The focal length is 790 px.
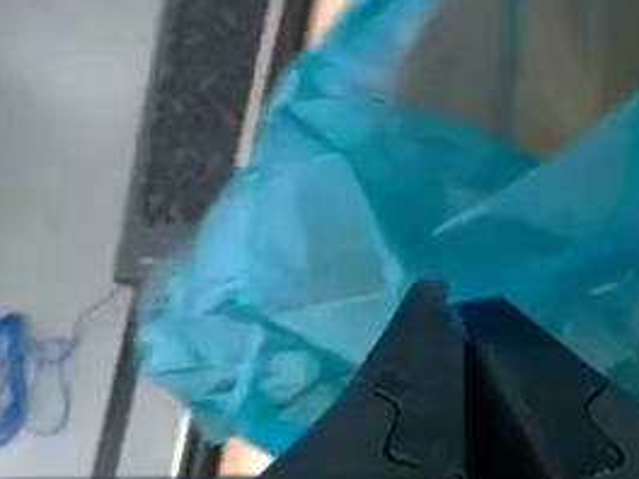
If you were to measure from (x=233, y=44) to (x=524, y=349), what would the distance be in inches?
35.06

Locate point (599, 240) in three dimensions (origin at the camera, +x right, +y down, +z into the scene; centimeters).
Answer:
(3.5, 0.0, 9.6)

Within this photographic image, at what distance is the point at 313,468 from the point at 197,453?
526 mm

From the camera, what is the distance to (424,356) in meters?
0.08

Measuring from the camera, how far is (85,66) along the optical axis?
2069mm

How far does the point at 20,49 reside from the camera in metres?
2.26

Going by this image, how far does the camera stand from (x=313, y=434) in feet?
0.21

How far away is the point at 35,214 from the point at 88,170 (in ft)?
0.66

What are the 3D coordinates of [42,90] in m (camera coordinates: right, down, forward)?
(-0.739, -0.402, 2.153)

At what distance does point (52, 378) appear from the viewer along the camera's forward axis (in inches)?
73.35

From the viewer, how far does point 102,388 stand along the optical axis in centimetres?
176.1

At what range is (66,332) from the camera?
6.136 feet

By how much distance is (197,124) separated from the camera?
93.4cm

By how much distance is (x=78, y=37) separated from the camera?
2.12 m

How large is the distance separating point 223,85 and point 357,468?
2.931ft

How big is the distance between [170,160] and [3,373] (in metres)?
1.24

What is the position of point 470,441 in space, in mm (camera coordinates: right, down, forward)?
(17, 22, 87)

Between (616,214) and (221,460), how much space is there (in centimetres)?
50.5
